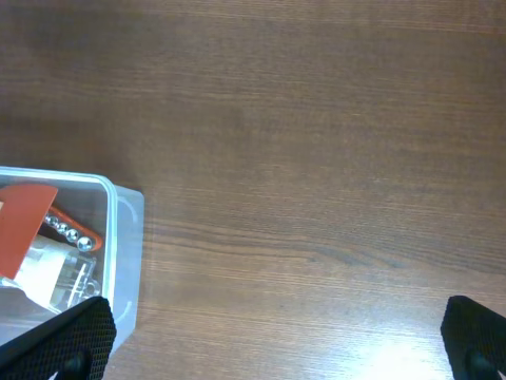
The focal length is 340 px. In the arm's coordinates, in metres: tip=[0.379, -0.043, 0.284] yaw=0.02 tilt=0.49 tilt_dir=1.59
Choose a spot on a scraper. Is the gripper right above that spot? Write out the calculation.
Scraper: pixel (5, 217)
Where the gripper would land: (274, 235)
Gap right in the image ≈ -0.280 m
Gap up in the image ≈ 0.019 m
Image right, in the arm's axes = (cos(yaw), sin(yaw)) = (cos(0.02), sin(0.02)) = (1.000, 0.020)
Image up, in the arm's axes = (-sin(yaw), cos(yaw)) = (-0.020, 1.000)
Move = gap right × image right + gap up × image up = -0.280 × (1.000, 0.020) + 0.019 × (-0.020, 1.000) = (-0.280, 0.013) m
New position = tip + move = (0.379, -0.043) + (-0.280, 0.013) = (0.099, -0.030) m
Length of the move = √((-0.280)² + 0.013²) = 0.280 m
Lined up (within 0.02 m)? 0.280 ≥ 0.02, so no
